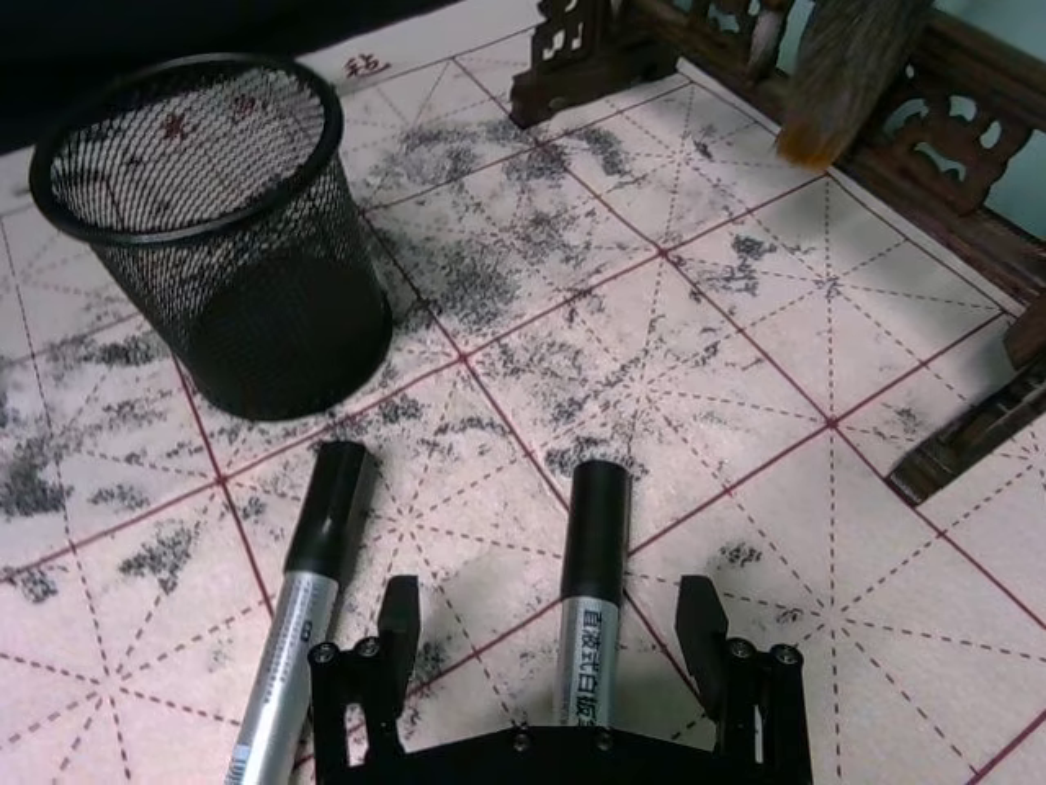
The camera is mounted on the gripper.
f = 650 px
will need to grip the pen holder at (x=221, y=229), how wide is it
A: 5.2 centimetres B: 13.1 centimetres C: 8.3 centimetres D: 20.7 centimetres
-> C
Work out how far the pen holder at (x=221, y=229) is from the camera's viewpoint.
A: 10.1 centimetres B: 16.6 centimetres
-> B
